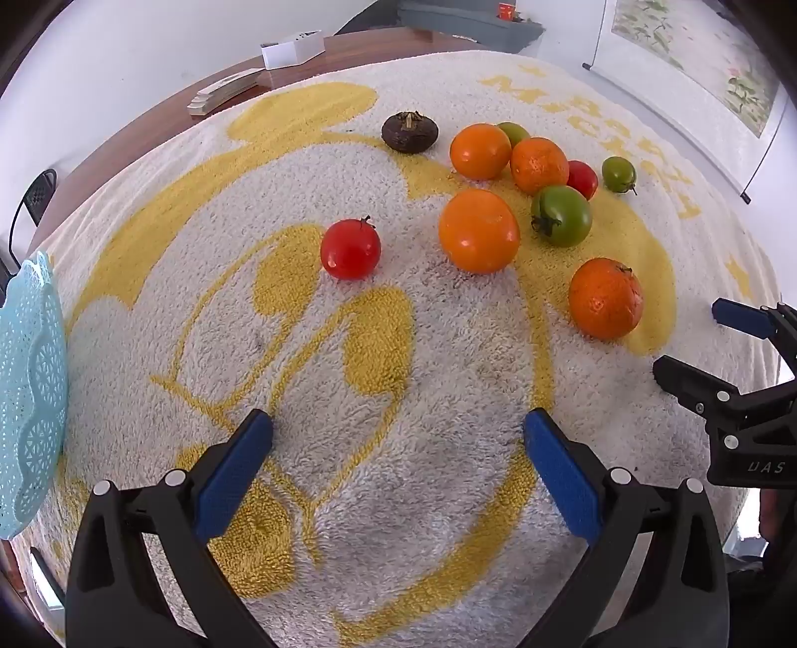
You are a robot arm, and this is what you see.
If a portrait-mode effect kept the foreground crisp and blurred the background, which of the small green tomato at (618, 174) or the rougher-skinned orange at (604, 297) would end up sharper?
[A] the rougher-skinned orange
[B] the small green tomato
A
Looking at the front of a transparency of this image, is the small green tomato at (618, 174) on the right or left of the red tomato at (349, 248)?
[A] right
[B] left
A
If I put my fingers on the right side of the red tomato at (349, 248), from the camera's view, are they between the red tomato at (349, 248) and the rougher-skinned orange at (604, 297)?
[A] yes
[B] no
A
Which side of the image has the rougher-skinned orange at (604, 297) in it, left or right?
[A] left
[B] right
B
